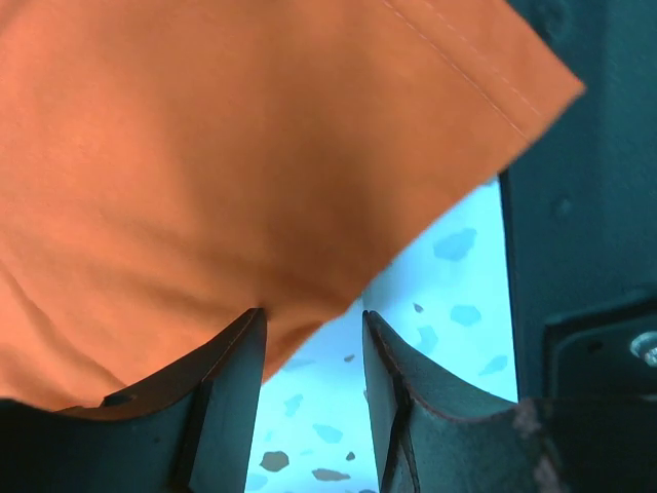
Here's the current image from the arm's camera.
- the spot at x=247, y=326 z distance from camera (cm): 12.0
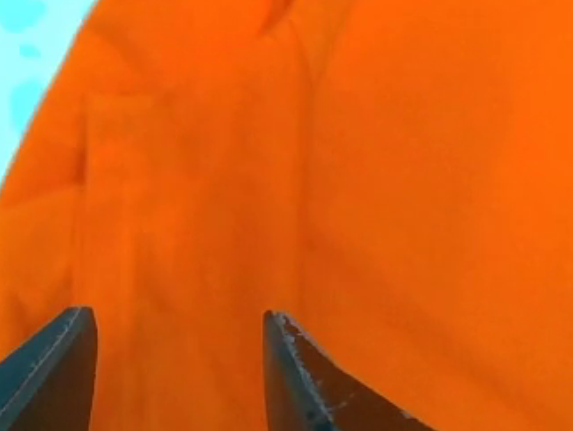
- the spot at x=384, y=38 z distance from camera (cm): 25.3
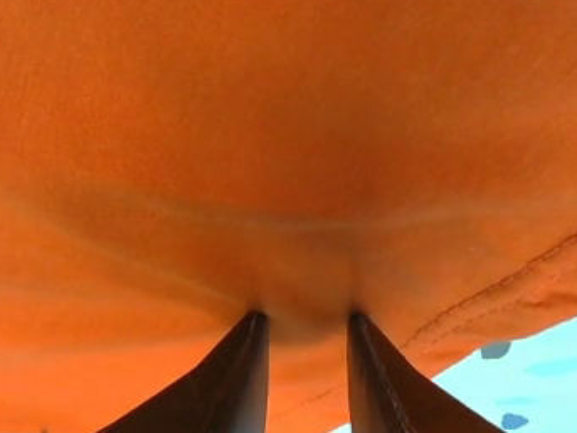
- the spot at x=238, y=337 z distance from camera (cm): 12.3
